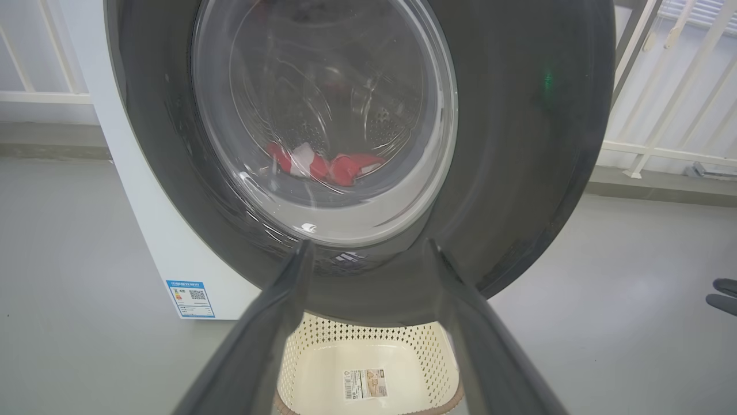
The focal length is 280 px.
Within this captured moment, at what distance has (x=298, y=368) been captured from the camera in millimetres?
516

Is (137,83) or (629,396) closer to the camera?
(137,83)

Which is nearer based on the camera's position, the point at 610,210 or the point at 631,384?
the point at 631,384

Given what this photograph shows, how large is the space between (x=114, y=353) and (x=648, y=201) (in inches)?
77.86

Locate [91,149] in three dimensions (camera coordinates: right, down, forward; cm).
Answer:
(-105.6, -20.7, 102.1)

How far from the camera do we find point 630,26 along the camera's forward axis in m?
1.111

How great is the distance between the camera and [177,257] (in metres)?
0.476

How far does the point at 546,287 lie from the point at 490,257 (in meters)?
0.676

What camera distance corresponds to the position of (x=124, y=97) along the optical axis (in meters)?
0.300

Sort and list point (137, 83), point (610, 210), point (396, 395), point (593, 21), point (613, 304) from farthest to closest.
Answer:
point (610, 210) → point (613, 304) → point (396, 395) → point (137, 83) → point (593, 21)

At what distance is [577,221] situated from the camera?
1072mm

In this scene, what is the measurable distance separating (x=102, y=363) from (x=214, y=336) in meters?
0.199

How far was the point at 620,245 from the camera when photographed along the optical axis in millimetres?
957

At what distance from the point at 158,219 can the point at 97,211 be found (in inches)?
26.96

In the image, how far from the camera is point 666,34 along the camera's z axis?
1094 mm

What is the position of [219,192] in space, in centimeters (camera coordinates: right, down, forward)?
(-20.6, -1.4, 38.7)

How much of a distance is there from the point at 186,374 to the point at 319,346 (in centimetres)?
24.5

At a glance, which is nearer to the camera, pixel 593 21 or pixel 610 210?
pixel 593 21

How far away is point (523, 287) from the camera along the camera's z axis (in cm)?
75.9

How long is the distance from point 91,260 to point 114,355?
1.100 feet

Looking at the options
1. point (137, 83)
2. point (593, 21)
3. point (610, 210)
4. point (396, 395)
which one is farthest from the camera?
point (610, 210)

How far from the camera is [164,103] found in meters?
0.321

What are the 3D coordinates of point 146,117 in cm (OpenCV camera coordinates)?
(-25.5, -9.9, 31.3)
